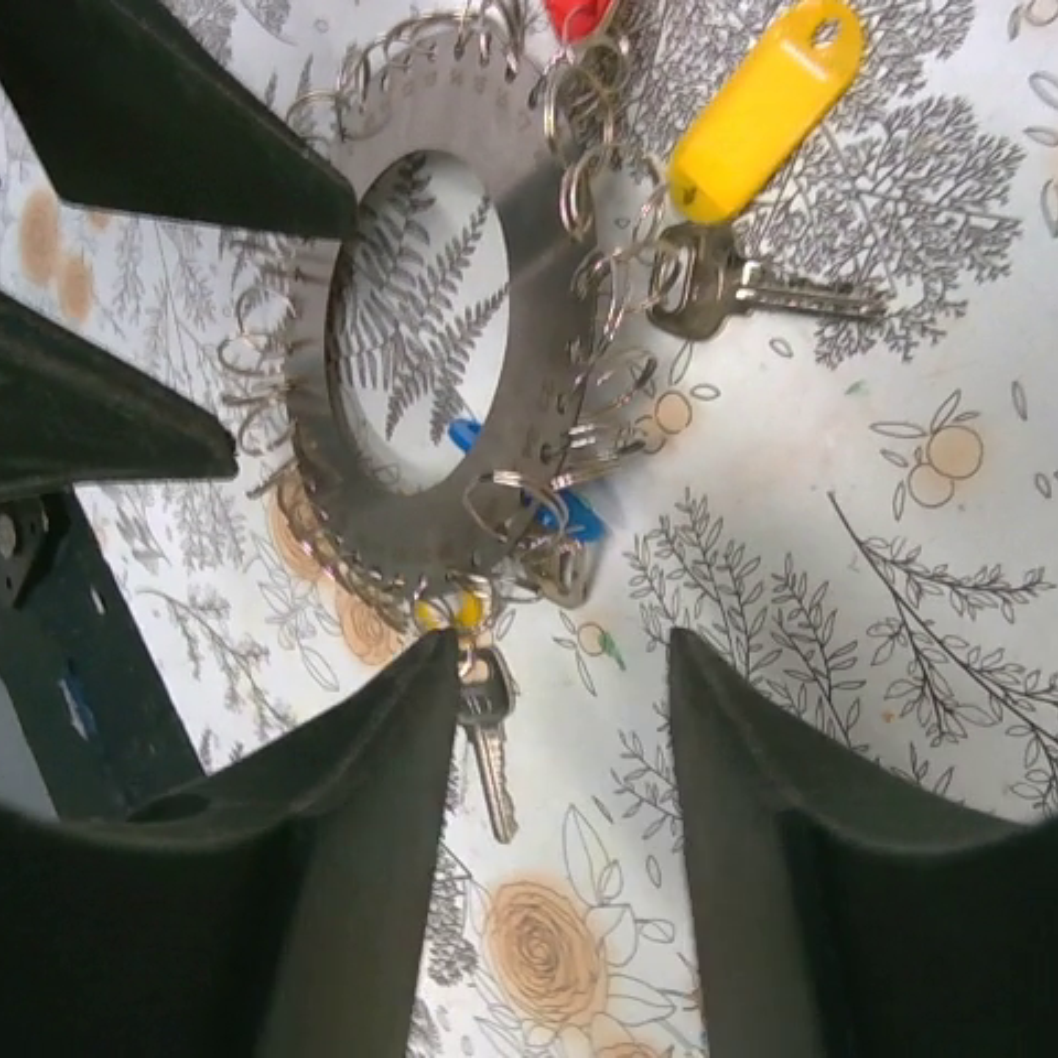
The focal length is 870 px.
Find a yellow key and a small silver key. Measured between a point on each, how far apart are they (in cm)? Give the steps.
Yellow key: at (785, 87), depth: about 17.2 cm
Small silver key: at (488, 699), depth: about 23.3 cm
Gap in the image plane: about 14.9 cm
Depth gap = 23.3 - 17.2 = 6.1 cm
Distance = sqrt(gap in the image plane^2 + depth gap^2) = sqrt(14.9^2 + 6.1^2) = 16.1 cm
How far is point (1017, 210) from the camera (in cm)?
15.2
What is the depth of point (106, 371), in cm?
14.0
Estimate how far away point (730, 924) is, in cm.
8.4
